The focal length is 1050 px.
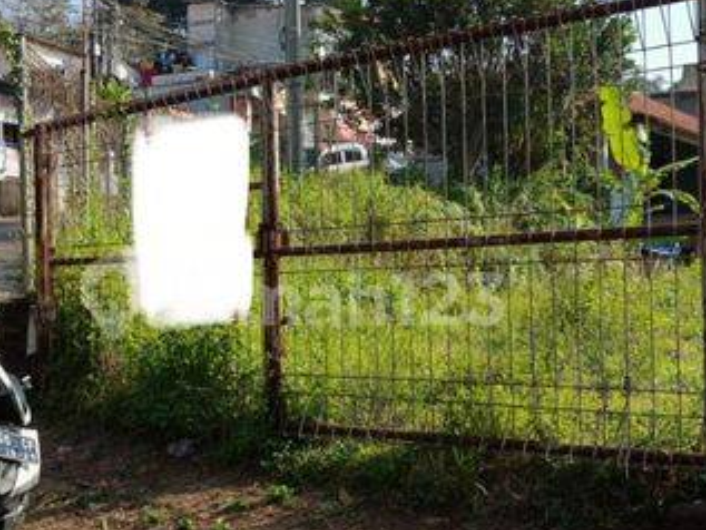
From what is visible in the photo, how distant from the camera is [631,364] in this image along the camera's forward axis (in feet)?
13.1

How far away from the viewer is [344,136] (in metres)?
4.84

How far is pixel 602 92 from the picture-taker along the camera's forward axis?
408 centimetres

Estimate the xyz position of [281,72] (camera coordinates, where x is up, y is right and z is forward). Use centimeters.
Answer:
(90, -34, 494)

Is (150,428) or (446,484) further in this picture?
(150,428)

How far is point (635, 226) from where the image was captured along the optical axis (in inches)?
152

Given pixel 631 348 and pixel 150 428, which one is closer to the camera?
pixel 631 348

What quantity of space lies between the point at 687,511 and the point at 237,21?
40.2 meters

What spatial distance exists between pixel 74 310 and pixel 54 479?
1.23 meters

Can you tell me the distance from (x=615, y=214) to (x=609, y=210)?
29 mm

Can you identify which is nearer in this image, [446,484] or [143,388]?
[446,484]

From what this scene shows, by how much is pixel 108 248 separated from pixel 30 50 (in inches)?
142

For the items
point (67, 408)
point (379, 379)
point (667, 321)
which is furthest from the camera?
point (67, 408)

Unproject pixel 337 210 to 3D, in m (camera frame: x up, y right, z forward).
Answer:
(0.25, -0.07, 4.80)

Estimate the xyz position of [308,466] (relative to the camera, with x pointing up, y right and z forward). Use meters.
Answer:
(-0.91, -0.20, 4.69)

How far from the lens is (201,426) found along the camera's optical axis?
522 centimetres

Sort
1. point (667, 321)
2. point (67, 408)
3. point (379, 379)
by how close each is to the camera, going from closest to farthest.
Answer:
point (667, 321) < point (379, 379) < point (67, 408)

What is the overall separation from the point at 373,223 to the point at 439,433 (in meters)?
0.96

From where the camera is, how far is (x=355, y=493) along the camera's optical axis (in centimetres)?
451

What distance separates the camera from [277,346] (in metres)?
4.95

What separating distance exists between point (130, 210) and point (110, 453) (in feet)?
4.67

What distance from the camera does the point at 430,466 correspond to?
14.2 feet

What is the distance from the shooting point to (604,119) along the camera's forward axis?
4.08m
